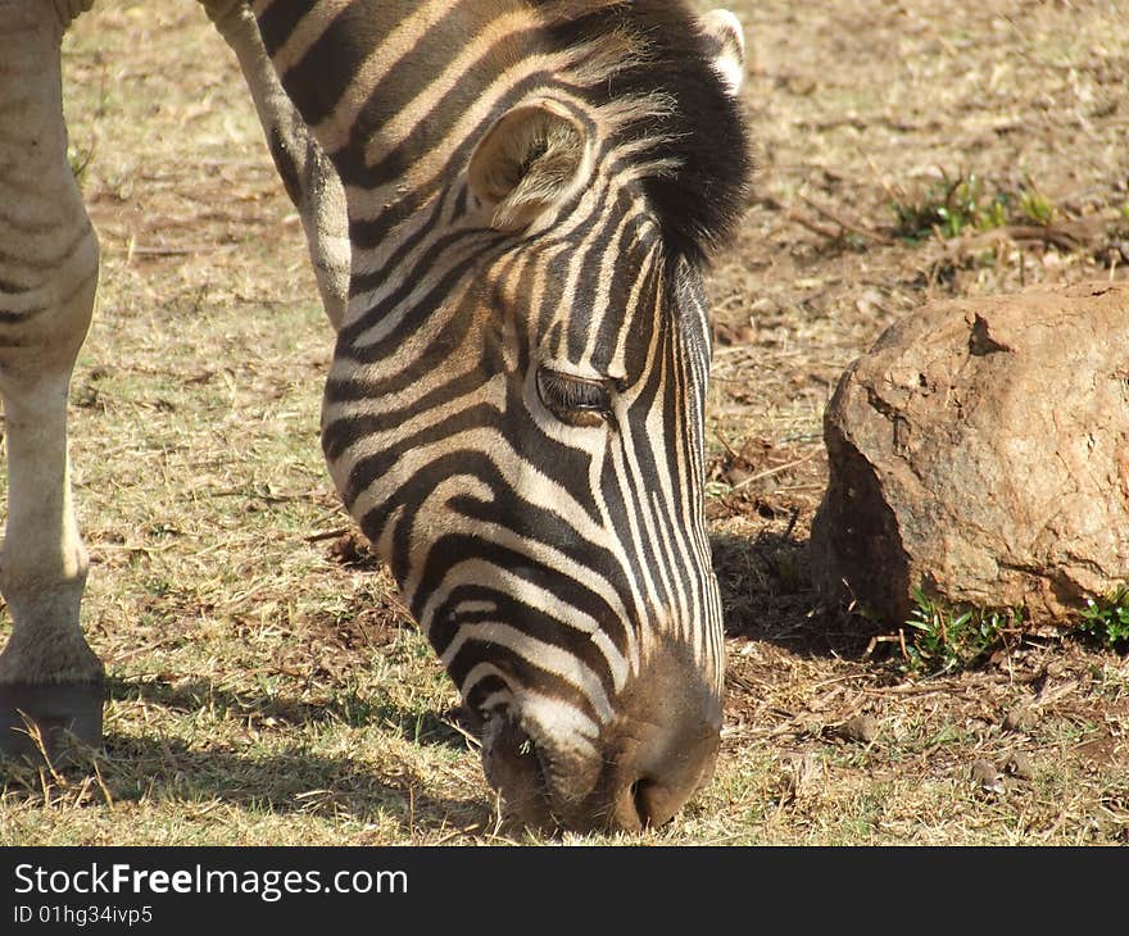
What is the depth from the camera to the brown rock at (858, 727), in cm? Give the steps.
Edges: (841, 729), (878, 729)
True size across the line of sight ≈ 10.8 cm
Apparent size = 878 - 841 = 37 px
Focal length ≈ 2980 px
Distance from the camera = focal length · true size / apparent size = 2980 · 10.8 / 37 = 869.8 cm
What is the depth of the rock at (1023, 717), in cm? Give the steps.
Edges: (1003, 719), (1038, 719)
True size across the line of sight ≈ 10.4 cm
Apparent size = 1038 - 1003 = 35 px
Distance from the camera = focal length · true size / apparent size = 2980 · 10.4 / 35 = 885.5 cm
